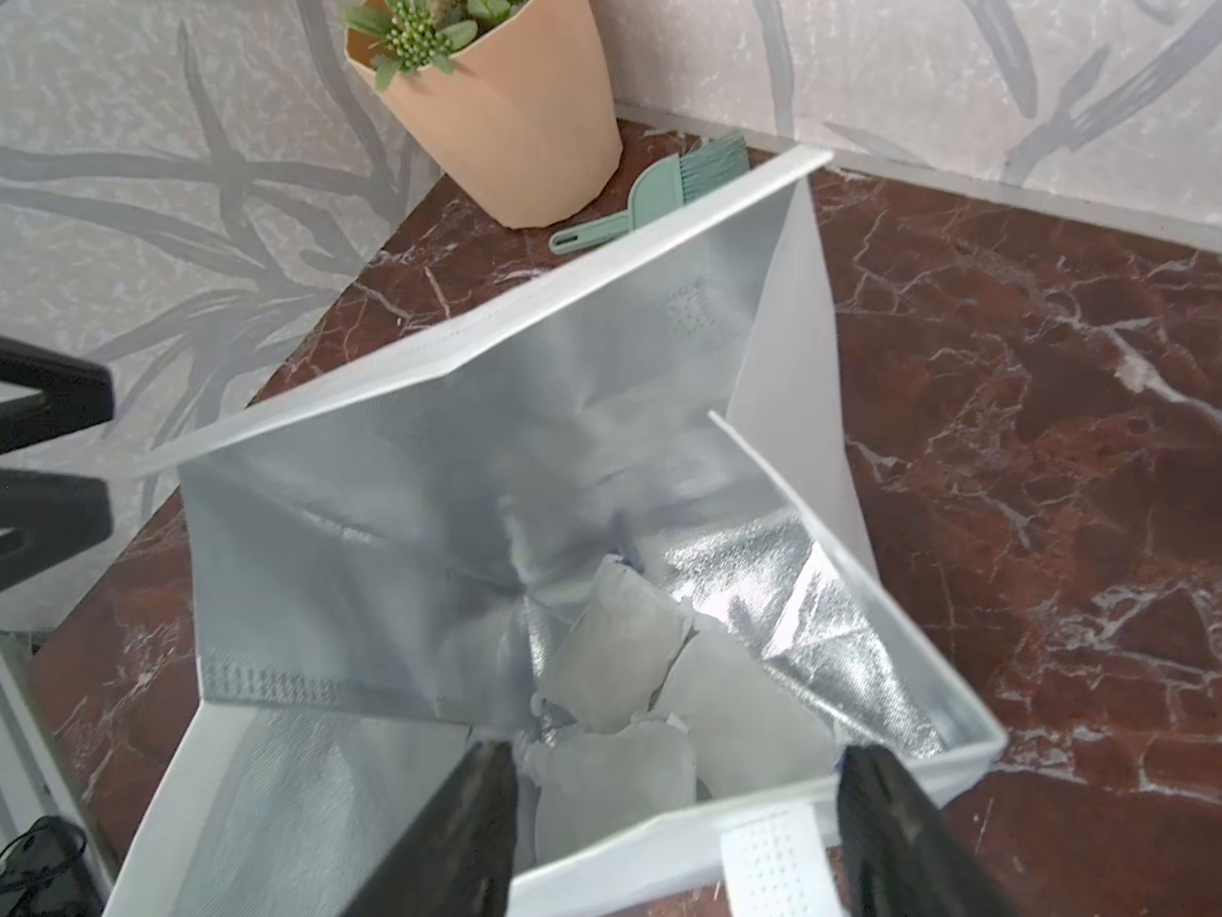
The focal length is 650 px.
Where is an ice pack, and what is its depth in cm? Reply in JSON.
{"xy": [622, 657], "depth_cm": 38.4}
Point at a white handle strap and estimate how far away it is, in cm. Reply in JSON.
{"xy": [780, 884], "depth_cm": 12.4}
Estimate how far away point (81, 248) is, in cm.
55.2
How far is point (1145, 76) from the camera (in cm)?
40.9
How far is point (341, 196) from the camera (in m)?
0.710
